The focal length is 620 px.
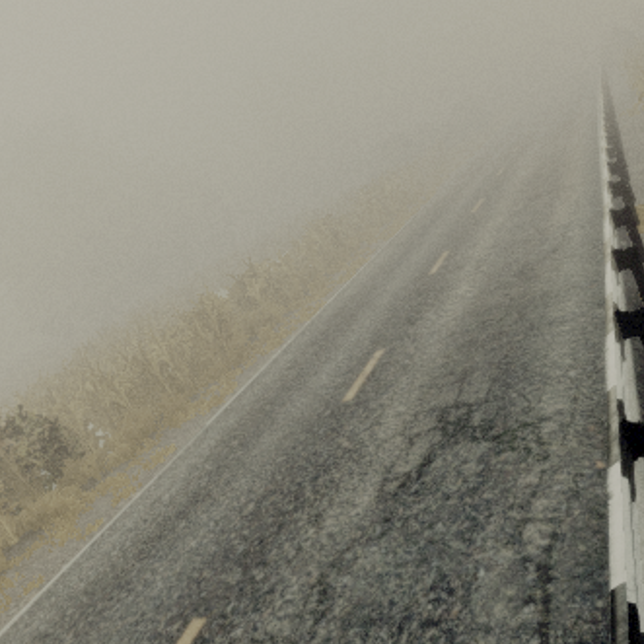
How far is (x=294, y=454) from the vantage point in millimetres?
7979

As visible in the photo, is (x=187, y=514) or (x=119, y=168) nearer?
(x=187, y=514)

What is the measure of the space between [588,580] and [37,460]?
37.1 ft

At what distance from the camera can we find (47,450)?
12707 millimetres

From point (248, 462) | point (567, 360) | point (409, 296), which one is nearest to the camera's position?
point (567, 360)

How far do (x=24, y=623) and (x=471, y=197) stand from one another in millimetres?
18891

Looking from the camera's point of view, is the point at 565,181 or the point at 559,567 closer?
the point at 559,567

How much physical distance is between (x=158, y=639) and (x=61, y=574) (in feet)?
11.3

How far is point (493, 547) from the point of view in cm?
468

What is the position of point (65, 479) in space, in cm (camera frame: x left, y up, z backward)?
(526, -325, -1235)

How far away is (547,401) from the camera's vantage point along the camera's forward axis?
21.1 feet

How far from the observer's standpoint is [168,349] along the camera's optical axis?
16.1m

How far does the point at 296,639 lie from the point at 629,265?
18.6 feet

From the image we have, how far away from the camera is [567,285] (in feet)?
31.1

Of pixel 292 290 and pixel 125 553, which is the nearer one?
pixel 125 553

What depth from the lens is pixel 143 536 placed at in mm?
7898

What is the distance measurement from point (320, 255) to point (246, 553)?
19.4m

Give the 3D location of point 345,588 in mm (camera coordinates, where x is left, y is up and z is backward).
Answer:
(-180, -2179, -4931)

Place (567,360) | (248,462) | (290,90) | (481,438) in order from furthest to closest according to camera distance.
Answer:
(290,90) > (248,462) > (567,360) > (481,438)
